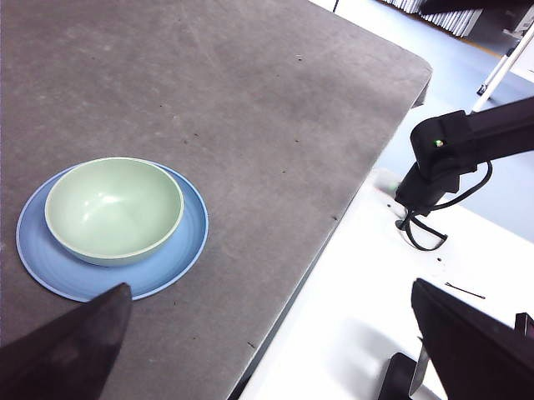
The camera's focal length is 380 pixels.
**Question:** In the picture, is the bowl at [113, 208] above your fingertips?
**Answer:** yes

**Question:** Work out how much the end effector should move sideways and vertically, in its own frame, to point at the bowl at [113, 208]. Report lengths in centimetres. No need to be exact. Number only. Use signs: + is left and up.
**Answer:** 20, -10

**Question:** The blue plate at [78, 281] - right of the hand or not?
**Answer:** no

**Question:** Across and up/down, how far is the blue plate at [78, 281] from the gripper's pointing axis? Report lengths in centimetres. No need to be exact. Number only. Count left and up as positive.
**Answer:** 21, -15

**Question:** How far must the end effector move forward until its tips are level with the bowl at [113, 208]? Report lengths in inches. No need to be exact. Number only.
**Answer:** 13

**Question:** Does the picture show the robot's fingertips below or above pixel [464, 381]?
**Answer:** above

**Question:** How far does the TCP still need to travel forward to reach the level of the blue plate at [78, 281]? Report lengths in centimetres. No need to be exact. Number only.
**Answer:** 24

